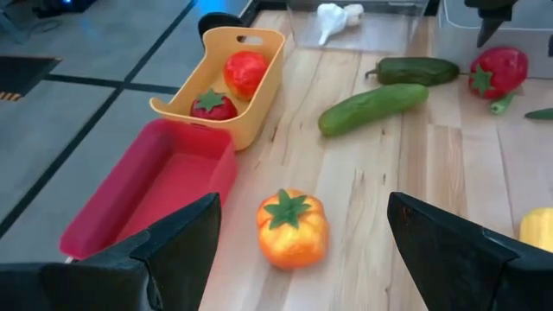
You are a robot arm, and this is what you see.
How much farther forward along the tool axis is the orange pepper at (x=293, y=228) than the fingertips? 12.7 cm.
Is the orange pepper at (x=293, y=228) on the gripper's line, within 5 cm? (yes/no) No.
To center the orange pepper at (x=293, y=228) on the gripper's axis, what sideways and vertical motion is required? Right by 0.3 cm, down by 9.5 cm.
